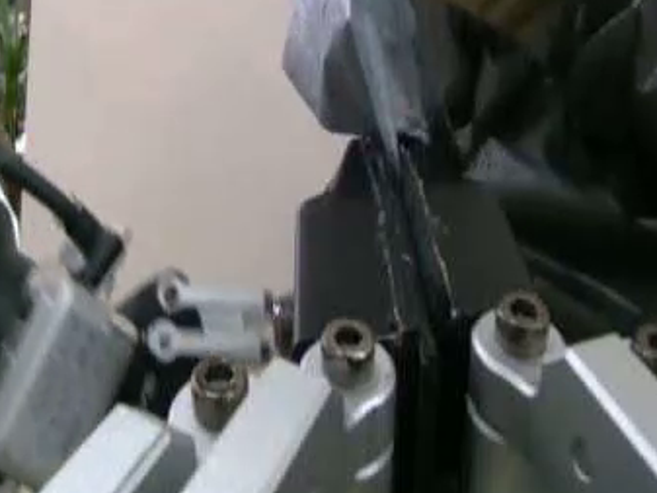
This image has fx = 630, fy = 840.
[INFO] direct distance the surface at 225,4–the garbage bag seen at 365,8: 41 cm
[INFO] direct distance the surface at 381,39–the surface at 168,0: 46 cm
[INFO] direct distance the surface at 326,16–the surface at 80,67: 54 cm
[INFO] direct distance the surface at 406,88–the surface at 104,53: 52 cm
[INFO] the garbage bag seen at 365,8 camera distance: 12 cm
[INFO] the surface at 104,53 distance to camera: 58 cm
